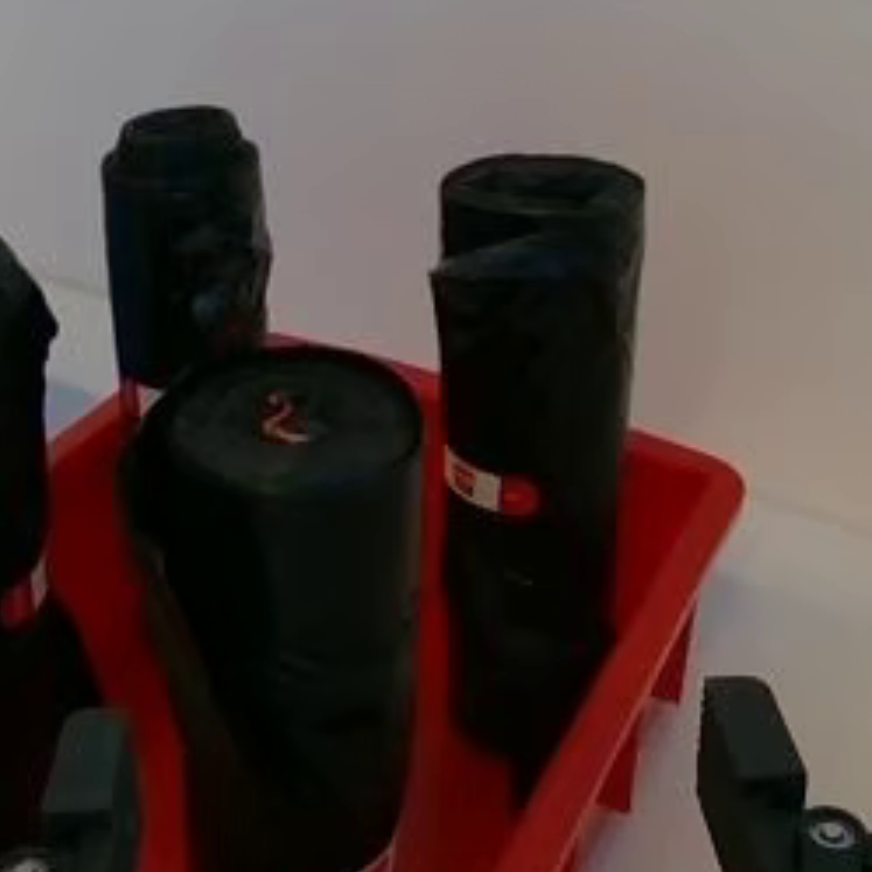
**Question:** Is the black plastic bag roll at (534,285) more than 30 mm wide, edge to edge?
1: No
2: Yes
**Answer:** 2: Yes

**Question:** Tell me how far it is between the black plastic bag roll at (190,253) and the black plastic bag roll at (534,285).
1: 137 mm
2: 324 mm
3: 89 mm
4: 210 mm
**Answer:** 3: 89 mm

